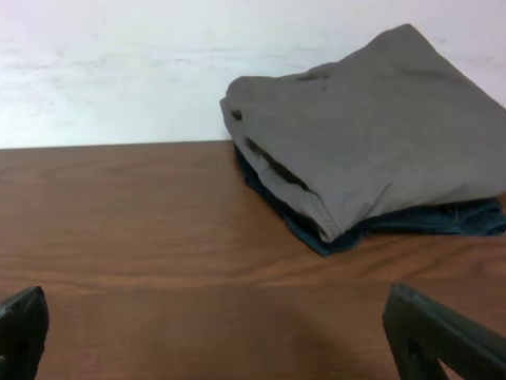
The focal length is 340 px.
what's the side-to-side gap from the fingers to the dark cloth at pixel (472, 217)
=> Right: 28.6 cm
Robot self-check: advance 10 cm in gripper direction; still short of the dark cloth at pixel (472, 217)? Yes or no?
=> Yes
